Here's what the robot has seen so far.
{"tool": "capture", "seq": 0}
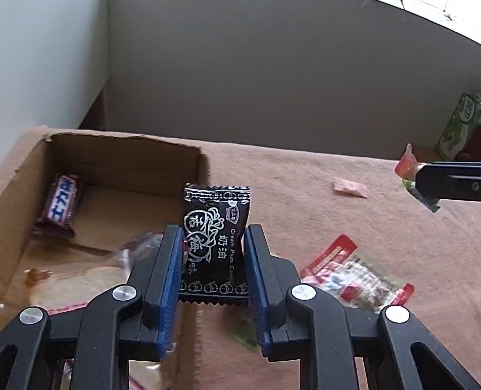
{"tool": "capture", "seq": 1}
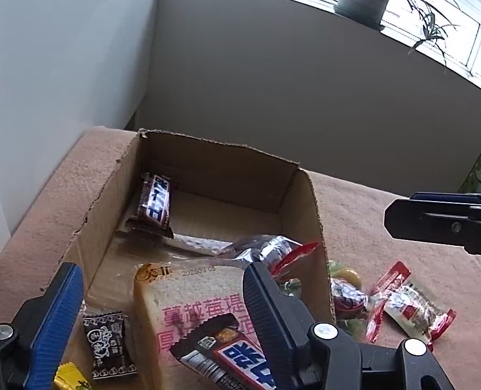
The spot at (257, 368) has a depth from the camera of 15.0 centimeters.
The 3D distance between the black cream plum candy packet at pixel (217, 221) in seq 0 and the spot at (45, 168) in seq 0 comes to 22.8 centimeters.
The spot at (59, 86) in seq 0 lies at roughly 43.8 centimeters from the camera.
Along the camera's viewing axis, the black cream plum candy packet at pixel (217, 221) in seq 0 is 12.0 centimeters out.
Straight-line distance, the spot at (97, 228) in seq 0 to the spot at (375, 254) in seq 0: 27.9 centimeters.
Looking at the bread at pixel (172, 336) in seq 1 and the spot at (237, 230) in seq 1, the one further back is the spot at (237, 230) in seq 1.
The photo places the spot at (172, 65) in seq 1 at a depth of 73.1 centimeters.
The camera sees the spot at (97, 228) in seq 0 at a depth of 26.4 centimeters.
